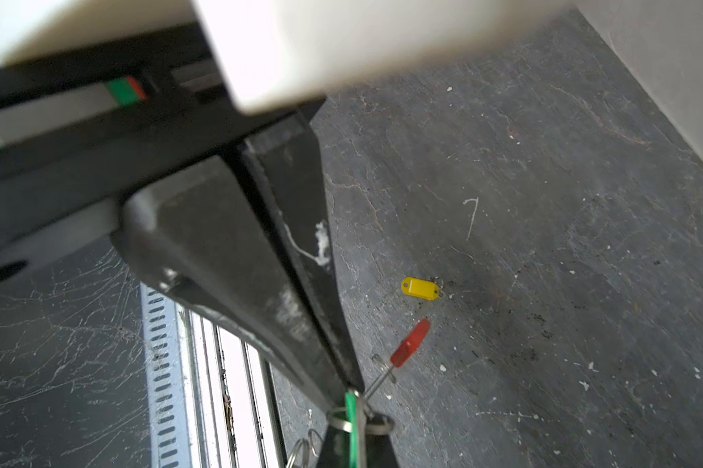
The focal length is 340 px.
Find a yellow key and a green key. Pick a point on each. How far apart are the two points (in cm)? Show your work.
Yellow key: pixel (420, 288), depth ≈ 44.4 cm
Green key: pixel (354, 451), depth ≈ 7.5 cm
Difference across the image ≈ 8.2 cm
Depth difference = 44.4 - 7.5 = 36.9 cm
Distance = √(difference across the image² + depth difference²) = √(8.2² + 36.9²) = 37.8 cm
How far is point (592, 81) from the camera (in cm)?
60.7
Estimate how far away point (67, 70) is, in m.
0.063
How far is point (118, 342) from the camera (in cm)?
41.0
